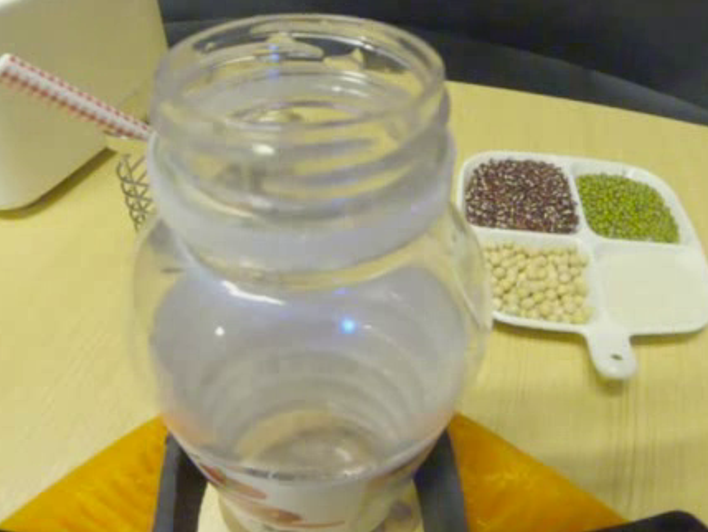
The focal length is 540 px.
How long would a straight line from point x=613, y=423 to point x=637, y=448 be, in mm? 19
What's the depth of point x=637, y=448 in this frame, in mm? 210
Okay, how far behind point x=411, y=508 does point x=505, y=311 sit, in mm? 52
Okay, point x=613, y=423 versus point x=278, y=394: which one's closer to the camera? point x=278, y=394
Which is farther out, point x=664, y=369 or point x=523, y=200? point x=523, y=200
